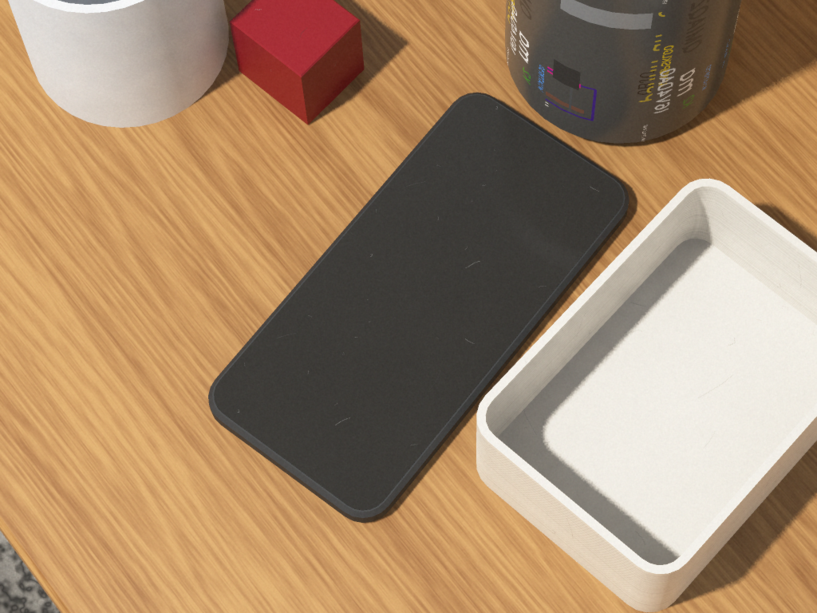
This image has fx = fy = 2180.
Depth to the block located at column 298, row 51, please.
72.5 cm
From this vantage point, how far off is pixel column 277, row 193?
74.3 cm
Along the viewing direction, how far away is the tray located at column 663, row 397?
70.6 cm
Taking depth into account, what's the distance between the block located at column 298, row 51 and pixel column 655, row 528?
19.7 cm
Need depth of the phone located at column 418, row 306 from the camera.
71.6 cm
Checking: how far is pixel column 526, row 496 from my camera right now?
67.4 cm
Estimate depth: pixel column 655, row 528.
68.9 cm
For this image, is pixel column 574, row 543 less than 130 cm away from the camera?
yep
